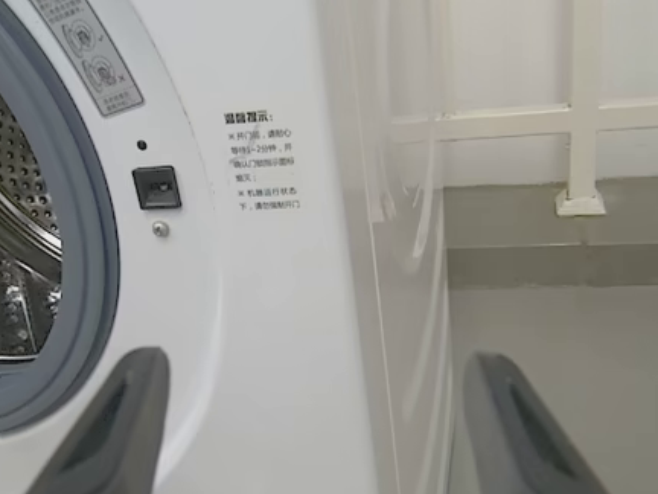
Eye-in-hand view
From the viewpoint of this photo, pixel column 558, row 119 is 1110 millimeters away.
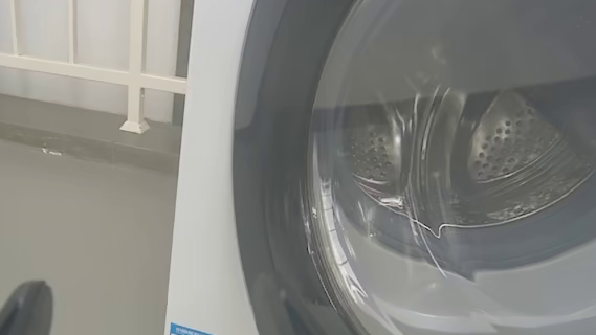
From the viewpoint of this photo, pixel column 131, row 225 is 1116 millimeters away.
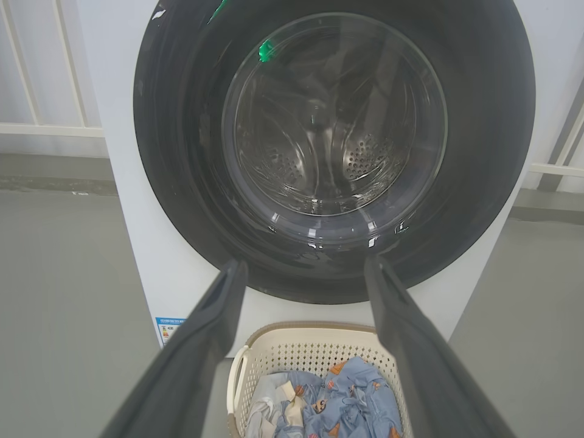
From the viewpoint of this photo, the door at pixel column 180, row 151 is 380 millimeters away.
